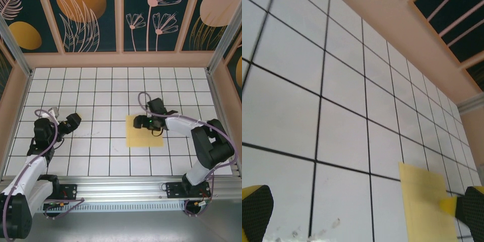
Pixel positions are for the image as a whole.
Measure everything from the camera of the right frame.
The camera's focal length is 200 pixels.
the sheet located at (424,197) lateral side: Right
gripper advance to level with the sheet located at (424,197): 0.224 metres
